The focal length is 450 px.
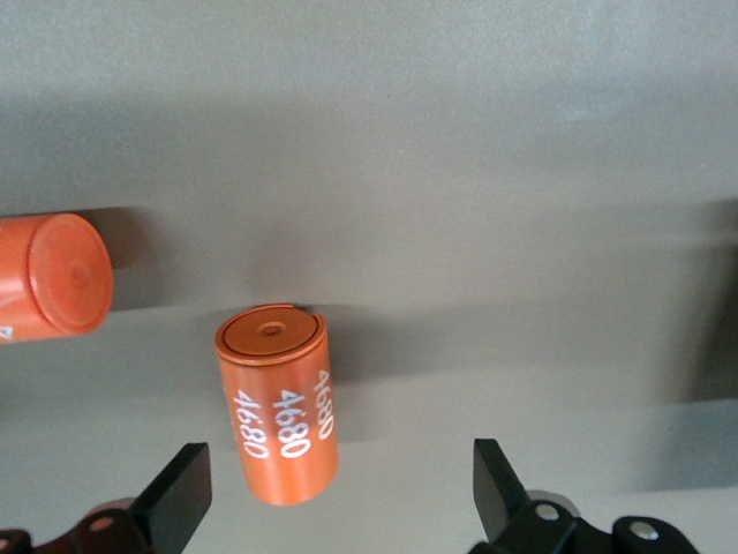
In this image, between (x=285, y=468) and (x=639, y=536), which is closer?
(x=639, y=536)

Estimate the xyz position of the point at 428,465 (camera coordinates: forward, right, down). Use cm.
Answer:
(25.4, 3.2, 10.5)

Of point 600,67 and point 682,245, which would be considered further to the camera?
point 682,245

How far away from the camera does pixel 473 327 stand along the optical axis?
0.216 metres

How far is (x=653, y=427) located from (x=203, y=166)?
0.274 metres

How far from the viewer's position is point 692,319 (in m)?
0.224

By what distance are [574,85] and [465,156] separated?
1.93 inches

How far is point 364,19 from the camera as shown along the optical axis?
0.157 metres

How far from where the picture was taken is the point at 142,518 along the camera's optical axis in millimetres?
111

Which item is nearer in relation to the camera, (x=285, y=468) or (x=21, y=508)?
(x=285, y=468)

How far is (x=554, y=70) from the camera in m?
0.169

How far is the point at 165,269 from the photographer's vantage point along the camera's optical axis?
0.192 metres

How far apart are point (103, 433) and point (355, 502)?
14.3 centimetres

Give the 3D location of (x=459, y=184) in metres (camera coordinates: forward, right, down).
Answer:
(0.185, 0.036, -0.041)

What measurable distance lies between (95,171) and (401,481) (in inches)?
8.63

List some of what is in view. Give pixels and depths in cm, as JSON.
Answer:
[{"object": "orange cylinder", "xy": [278, 405], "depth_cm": 17.5}]

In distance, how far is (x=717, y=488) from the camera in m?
0.281

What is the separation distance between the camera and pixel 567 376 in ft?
0.768
